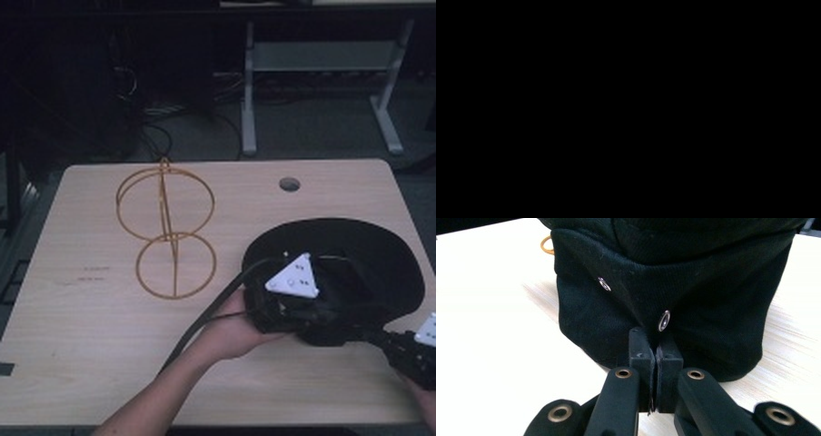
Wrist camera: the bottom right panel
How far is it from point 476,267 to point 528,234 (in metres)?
0.17

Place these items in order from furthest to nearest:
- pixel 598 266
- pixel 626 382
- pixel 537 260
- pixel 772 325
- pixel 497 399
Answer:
pixel 537 260 > pixel 772 325 > pixel 497 399 > pixel 598 266 > pixel 626 382

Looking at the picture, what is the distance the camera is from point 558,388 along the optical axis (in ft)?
0.49

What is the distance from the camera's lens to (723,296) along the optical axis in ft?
0.29

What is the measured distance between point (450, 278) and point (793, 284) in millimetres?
480

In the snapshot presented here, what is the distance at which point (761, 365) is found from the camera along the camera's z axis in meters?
0.16

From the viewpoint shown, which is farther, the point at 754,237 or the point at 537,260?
the point at 537,260

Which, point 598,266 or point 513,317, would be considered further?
point 513,317

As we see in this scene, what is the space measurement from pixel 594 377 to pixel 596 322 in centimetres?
5.6

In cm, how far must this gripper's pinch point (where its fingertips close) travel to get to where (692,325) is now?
3.0

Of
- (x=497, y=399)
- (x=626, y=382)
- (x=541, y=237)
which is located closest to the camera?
(x=626, y=382)

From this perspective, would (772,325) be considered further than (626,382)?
Yes

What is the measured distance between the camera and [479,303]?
24.1 centimetres

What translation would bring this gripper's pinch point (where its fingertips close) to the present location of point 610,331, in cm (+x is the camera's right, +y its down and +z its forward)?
(-1.9, -0.4, 0.1)

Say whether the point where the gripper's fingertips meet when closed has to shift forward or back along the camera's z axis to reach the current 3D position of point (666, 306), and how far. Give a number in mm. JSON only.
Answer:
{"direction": "back", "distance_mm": 33}

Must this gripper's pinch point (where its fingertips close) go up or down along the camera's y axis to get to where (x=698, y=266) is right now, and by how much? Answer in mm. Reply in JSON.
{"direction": "up", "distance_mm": 28}

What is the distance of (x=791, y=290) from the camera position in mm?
242

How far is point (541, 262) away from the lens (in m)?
0.32

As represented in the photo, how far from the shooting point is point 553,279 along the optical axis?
0.28 meters

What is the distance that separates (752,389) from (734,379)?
33 millimetres

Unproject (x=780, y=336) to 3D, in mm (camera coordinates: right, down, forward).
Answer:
(144, 9, 185)

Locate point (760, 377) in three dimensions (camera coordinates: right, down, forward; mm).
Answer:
(104, 40, 154)

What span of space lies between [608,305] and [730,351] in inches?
2.63

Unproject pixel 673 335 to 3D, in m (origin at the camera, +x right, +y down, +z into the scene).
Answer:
(0.022, 0.004, 0.096)

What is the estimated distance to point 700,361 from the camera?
110 millimetres

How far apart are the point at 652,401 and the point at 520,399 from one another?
0.361ft

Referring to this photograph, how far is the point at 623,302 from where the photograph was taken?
91 millimetres
